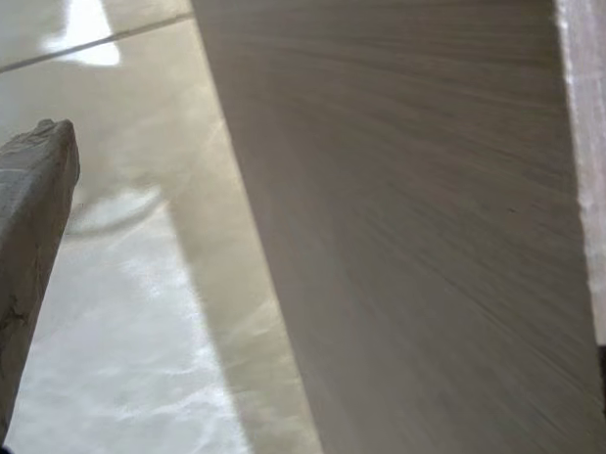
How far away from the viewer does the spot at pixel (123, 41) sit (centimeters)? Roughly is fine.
48
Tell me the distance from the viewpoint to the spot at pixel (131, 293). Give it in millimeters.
533
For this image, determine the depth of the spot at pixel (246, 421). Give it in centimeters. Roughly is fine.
59
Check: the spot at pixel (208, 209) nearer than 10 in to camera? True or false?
false
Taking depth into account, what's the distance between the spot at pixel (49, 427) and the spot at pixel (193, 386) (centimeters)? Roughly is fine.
12
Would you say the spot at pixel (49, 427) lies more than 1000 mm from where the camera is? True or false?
false
